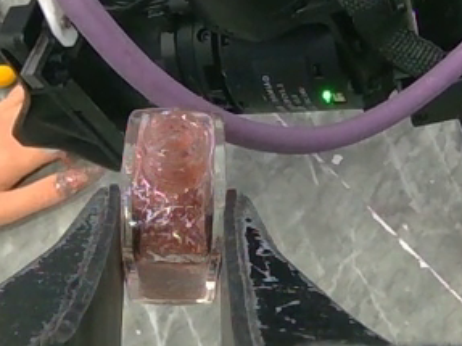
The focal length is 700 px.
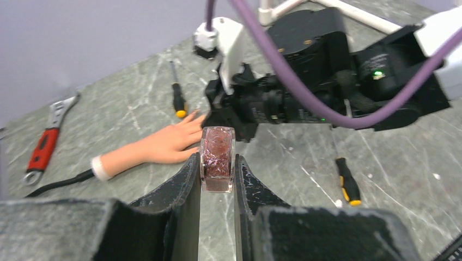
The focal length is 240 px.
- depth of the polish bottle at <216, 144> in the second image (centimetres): 14
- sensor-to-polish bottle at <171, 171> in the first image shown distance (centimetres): 14
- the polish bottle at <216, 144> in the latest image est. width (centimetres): 2
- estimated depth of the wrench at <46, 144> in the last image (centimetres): 50
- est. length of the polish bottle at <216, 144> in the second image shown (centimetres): 4
